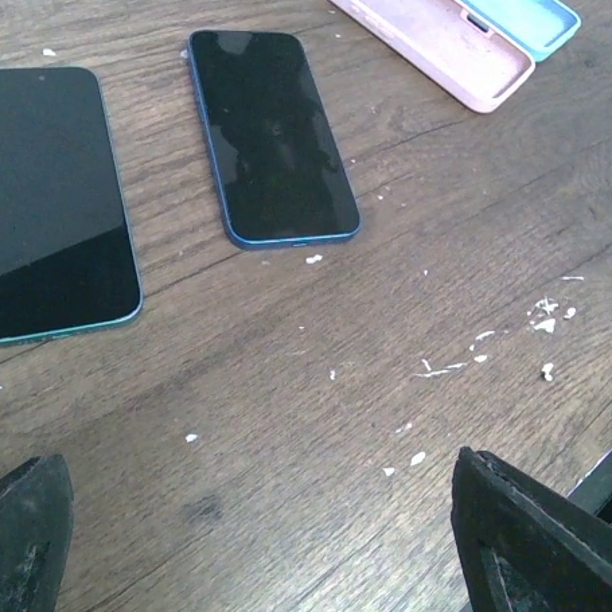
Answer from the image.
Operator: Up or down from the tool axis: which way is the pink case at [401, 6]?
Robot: Up
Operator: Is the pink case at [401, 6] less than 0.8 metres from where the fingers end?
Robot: Yep
